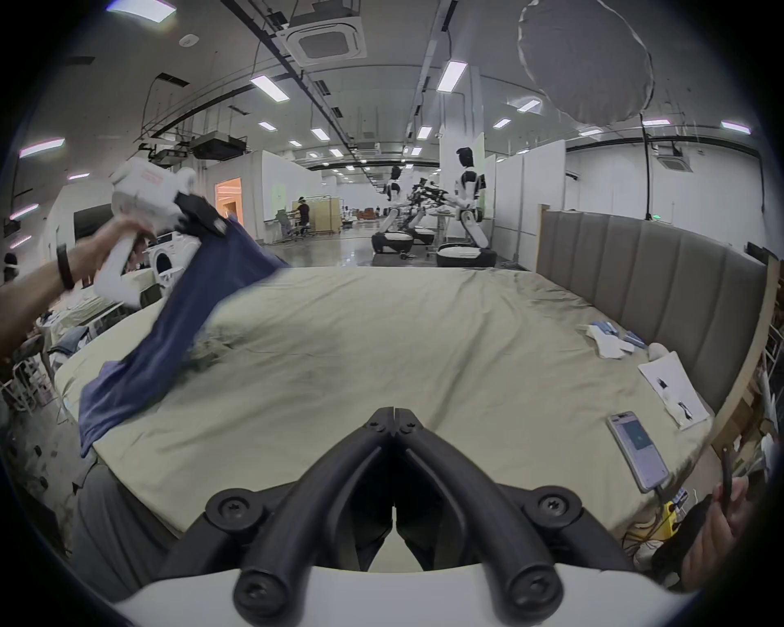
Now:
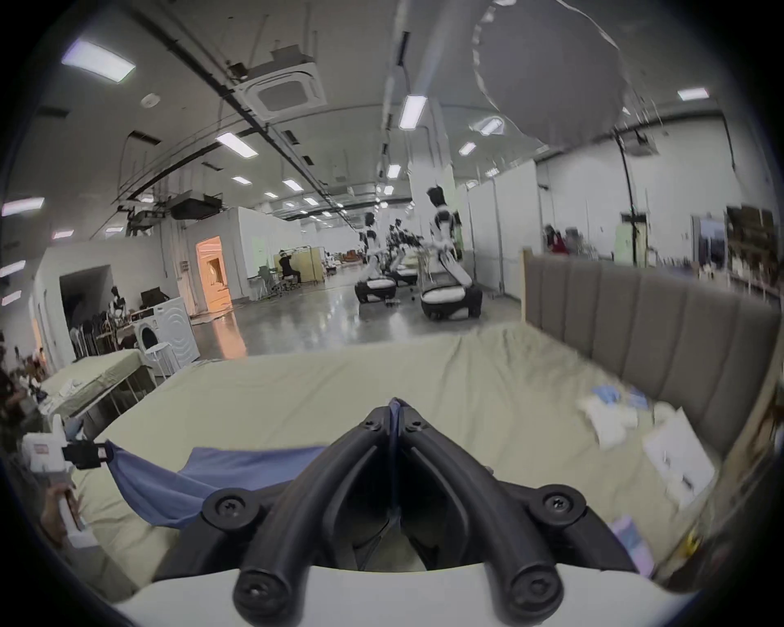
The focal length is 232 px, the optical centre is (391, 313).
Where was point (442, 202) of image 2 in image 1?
[470, 164]
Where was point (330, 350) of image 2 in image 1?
[353, 267]
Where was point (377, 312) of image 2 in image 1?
[390, 262]
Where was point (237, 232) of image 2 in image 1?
[258, 175]
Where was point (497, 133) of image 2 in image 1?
[534, 112]
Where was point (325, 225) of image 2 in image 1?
[346, 180]
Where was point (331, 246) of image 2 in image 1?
[350, 201]
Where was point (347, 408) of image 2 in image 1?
[371, 299]
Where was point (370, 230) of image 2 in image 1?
[395, 183]
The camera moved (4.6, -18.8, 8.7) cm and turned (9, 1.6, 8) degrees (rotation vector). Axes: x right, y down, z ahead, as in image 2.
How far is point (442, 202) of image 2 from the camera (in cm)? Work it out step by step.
In image 1: (470, 164)
Lens distortion: too large to triangulate
Depth by eye ≈ 238.4 cm
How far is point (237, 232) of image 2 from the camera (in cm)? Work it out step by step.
In image 1: (258, 175)
Lens distortion: too large to triangulate
Depth by eye ≈ 580.1 cm
